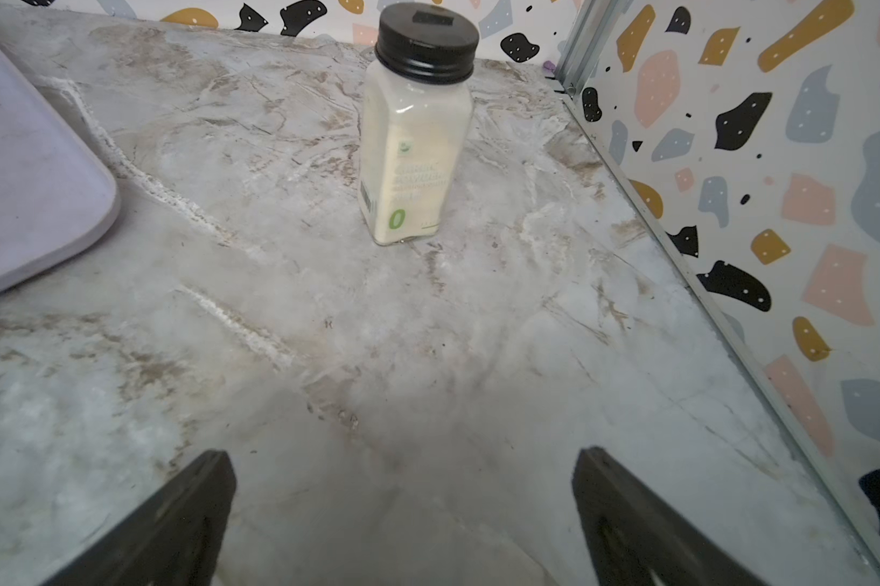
Aiming the tool tip at the white bottle without moving forward requires 0 inches right and 3 inches up.
Only counting the approach direction, the white bottle is forward of the fingertip plane by 4 inches.
